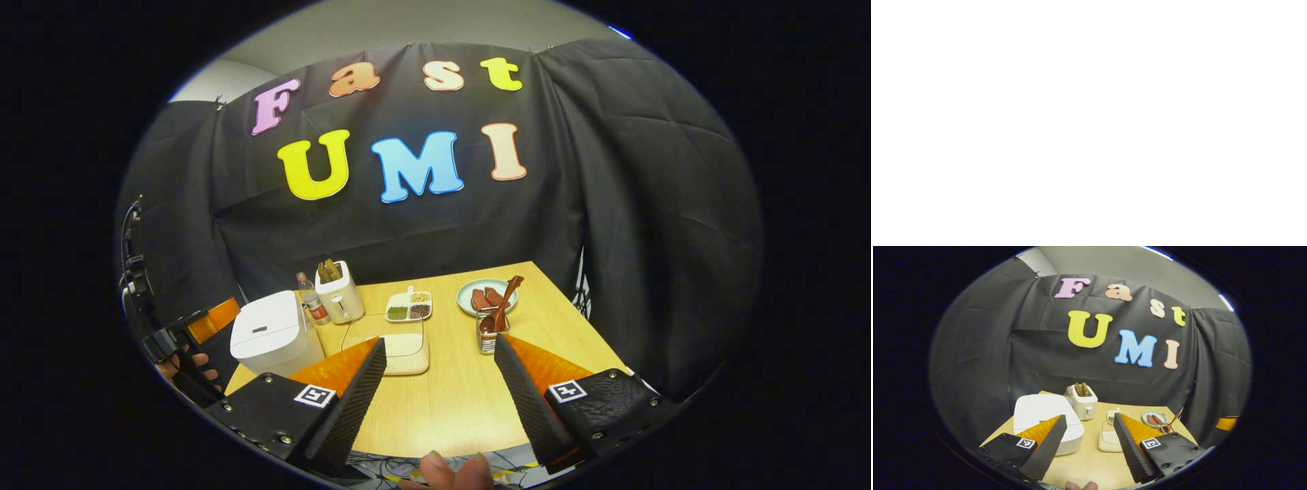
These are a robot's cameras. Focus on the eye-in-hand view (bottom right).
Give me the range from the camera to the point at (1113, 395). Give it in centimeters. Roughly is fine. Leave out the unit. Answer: 95
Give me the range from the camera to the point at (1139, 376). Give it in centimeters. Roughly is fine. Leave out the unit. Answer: 91
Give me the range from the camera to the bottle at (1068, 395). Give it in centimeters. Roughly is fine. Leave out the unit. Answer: 62
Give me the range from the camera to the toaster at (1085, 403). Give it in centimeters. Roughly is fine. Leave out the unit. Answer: 58
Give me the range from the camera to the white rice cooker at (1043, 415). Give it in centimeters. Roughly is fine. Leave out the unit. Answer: 39
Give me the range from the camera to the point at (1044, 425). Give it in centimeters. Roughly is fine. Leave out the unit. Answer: 11
